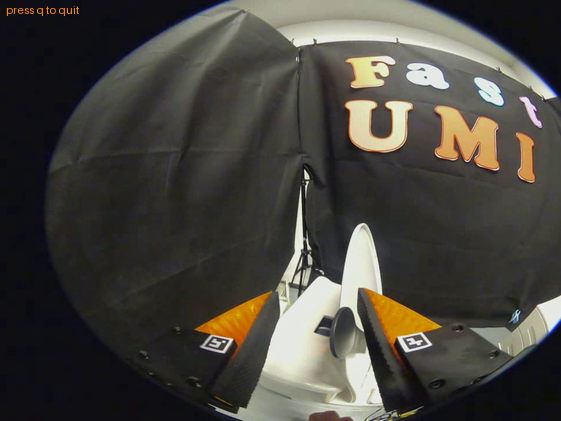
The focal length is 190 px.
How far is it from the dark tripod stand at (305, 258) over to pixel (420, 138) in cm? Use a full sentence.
The distance from the dark tripod stand at (305, 258) to pixel (420, 138) is 124.9 cm.
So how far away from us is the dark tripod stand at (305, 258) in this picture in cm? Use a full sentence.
The camera's distance to the dark tripod stand at (305, 258) comes out to 143.4 cm.
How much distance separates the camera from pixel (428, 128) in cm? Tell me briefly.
Pixel (428, 128) appears at a camera distance of 65.0 cm.
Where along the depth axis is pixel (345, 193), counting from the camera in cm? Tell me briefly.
The image puts pixel (345, 193) at a depth of 107.6 cm.
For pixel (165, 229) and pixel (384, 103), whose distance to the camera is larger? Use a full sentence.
Between pixel (165, 229) and pixel (384, 103), the greater distance from the camera belongs to pixel (384, 103).
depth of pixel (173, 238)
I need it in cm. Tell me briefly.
Along the camera's viewing axis, pixel (173, 238) is 50.9 cm out.
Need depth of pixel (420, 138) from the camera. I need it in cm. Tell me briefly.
Measured from the camera, pixel (420, 138) is 69.6 cm away.
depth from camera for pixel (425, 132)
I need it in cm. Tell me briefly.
Pixel (425, 132) has a depth from the camera of 66.5 cm.
